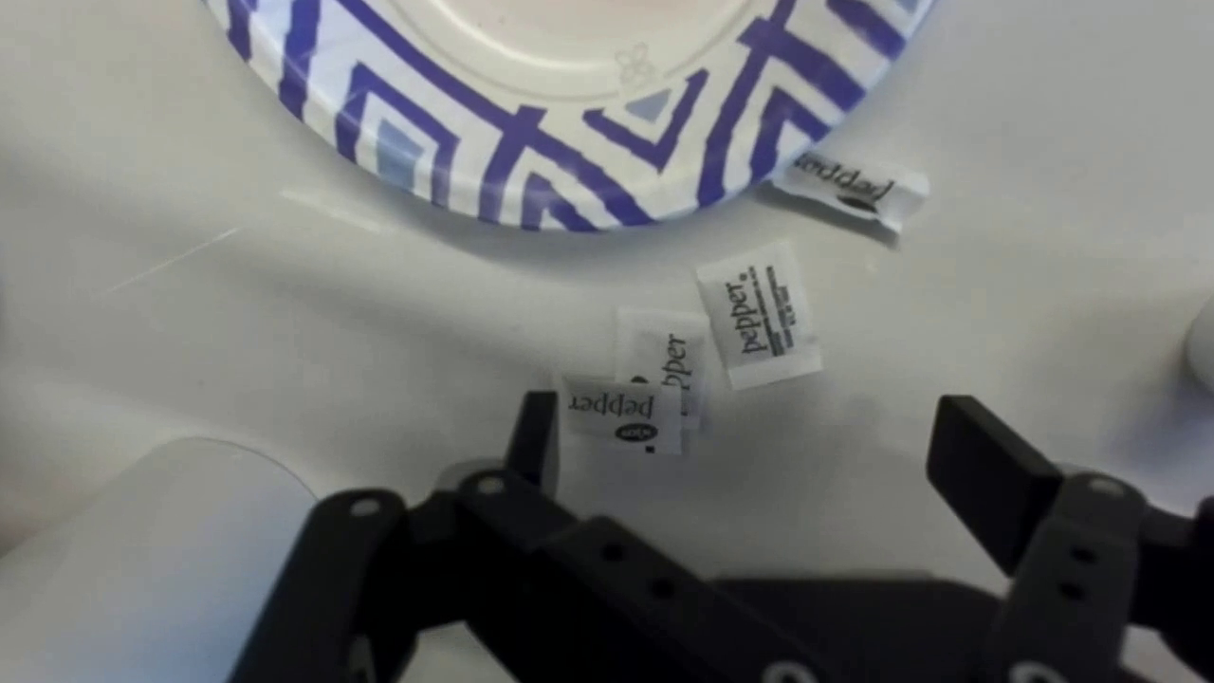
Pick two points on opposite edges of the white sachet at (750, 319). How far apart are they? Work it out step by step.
Physical size ~ 2.6 cm
Opposite edges: (713, 330), (807, 304)
Size in pixels = sqrt((807 - 713)**2 + (330 - 304)**2) = 98 px
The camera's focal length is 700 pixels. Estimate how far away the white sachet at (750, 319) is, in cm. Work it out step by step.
Distance from the camera = focal length * physical size / size in pixels = 700 * 2.6 / 98 = 18.6 cm
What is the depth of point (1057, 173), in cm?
16.6
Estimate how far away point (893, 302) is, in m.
0.18
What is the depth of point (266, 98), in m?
0.18
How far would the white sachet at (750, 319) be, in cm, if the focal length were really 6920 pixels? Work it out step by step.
Distance from the camera = focal length * physical size / size in pixels = 6920 * 2.6 / 98 = 183.6 cm
